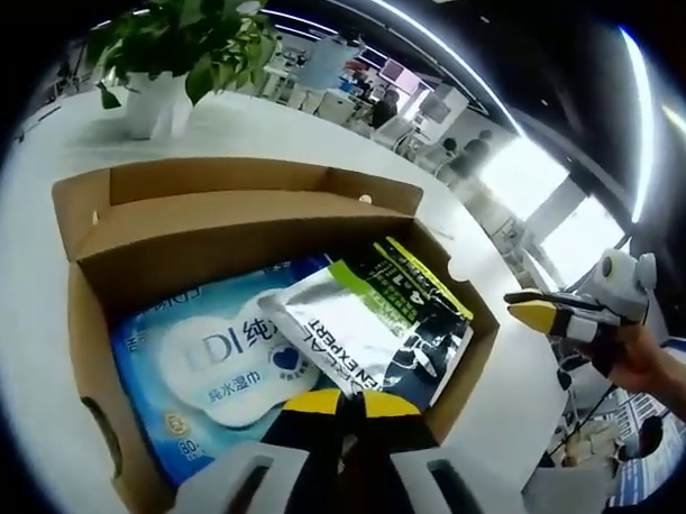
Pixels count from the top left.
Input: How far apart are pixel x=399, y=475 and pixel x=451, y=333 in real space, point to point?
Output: 14.0 cm
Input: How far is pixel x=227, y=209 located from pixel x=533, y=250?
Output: 441.8 cm
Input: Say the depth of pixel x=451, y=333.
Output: 16.3 cm
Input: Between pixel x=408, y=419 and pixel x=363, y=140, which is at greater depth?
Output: pixel x=363, y=140
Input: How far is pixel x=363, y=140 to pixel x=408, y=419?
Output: 91.0 cm
